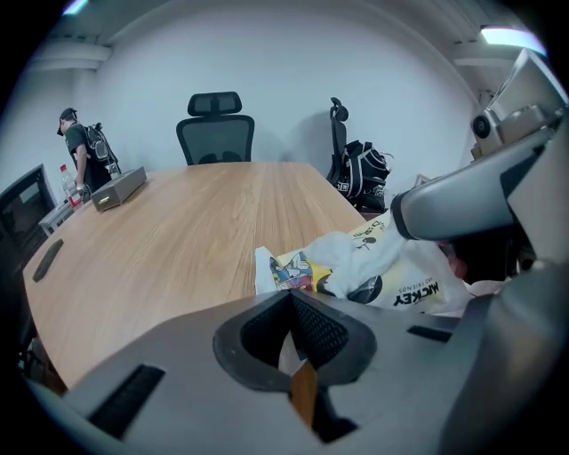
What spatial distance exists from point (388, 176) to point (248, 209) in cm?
197.9

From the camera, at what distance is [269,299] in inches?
3.67

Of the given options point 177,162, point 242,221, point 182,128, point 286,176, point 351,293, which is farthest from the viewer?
point 177,162

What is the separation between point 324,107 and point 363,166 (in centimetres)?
73.8

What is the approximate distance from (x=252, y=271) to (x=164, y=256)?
0.13 m

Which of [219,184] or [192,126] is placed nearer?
[219,184]

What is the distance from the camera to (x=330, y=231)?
21.4 centimetres

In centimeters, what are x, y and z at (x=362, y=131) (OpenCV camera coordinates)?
(82.8, -102.3, 116.8)

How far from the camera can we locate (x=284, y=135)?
1177mm

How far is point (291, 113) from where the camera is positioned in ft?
3.46

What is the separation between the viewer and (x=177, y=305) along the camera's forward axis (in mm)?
102

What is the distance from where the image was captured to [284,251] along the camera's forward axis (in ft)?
0.57

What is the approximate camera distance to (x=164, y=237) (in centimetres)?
17.4

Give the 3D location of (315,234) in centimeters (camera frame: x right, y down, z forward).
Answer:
(4.5, 1.3, 20.6)

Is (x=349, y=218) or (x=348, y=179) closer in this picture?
(x=349, y=218)

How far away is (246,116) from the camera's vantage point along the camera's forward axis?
0.78m

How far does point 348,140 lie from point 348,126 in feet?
0.50

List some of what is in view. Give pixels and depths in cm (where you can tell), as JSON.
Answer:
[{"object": "wipe pack", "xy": [293, 271]}, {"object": "table", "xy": [178, 240], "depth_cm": 17.4}, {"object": "white sheet", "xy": [359, 250]}]
